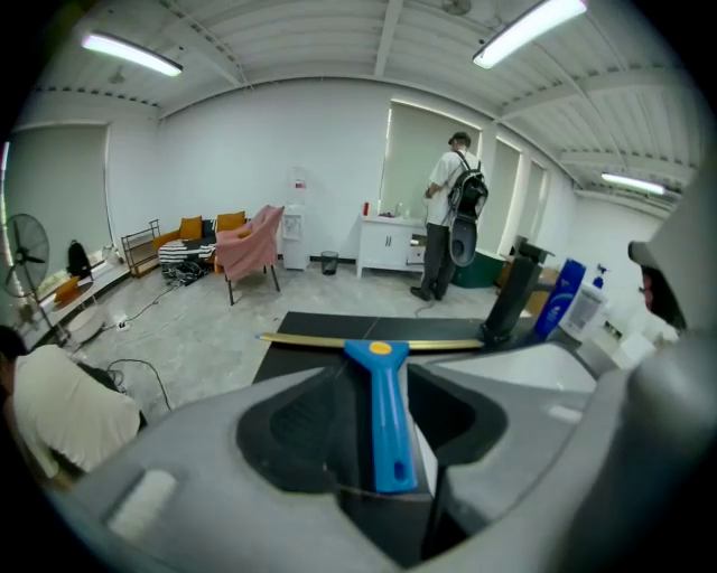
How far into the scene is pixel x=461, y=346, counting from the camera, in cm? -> 22.8 cm or so.
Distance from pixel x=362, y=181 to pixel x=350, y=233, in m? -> About 0.719 m, straight-line.
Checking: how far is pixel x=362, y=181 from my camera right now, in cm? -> Pixel x=362, y=181 sits about 204.0 cm away.
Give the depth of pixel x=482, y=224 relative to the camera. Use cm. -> About 247.5 cm.
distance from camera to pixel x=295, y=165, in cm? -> I'd estimate 183.2 cm.
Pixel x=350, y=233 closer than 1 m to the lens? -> No.
